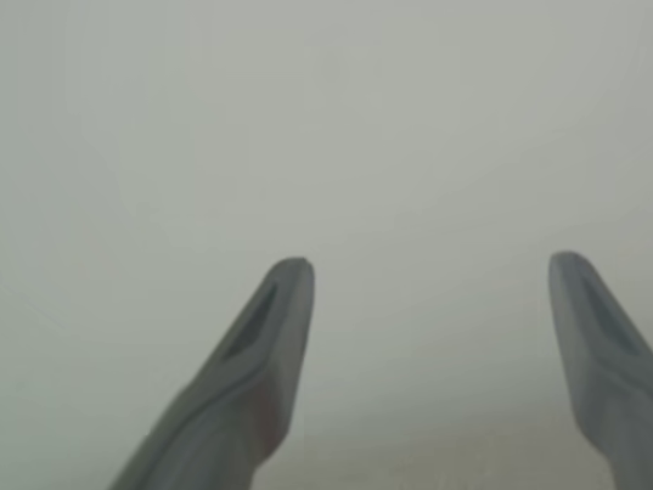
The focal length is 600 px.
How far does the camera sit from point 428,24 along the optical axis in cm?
47.3

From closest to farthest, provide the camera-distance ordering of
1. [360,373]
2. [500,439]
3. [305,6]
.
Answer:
1. [500,439]
2. [305,6]
3. [360,373]

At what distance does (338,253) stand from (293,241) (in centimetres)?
4.0

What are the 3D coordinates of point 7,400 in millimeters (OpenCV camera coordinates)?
(-293, 145, 627)

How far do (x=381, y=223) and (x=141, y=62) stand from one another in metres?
0.230

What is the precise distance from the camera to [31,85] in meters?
0.522

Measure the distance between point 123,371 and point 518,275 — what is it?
0.377 m

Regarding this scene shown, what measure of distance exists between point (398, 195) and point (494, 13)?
171 mm

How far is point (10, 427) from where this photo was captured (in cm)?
63.7

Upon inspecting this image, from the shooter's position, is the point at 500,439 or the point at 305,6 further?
the point at 305,6

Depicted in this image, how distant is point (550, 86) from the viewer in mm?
478

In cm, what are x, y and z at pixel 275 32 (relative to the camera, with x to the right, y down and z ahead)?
(-4.0, -17.0, 48.8)

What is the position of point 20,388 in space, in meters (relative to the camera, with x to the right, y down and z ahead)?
(-0.280, 0.132, 0.621)

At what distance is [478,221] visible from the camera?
1.713 feet

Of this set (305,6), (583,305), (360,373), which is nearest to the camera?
(583,305)

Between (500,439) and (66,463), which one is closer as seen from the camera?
(500,439)

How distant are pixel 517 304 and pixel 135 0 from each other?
0.409m

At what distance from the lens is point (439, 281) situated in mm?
544

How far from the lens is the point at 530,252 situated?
0.526 m

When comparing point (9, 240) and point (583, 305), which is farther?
point (9, 240)

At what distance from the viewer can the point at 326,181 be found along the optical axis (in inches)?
20.63

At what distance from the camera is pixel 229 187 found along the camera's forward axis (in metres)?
0.534

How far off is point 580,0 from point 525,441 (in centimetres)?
34.8
